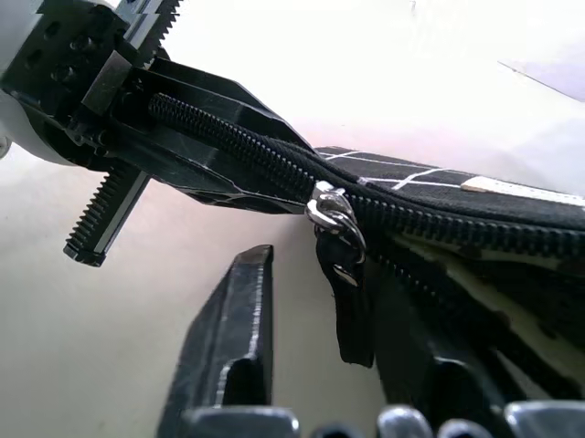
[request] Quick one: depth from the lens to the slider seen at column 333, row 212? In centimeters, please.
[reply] 7.7
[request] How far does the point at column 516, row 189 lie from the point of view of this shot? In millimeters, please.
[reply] 79
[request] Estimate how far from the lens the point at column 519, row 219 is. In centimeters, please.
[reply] 6.3
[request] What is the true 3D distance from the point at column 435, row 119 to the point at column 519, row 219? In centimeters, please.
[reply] 15.2
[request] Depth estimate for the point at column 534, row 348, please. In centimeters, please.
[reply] 6.3
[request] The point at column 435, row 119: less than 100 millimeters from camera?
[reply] nope
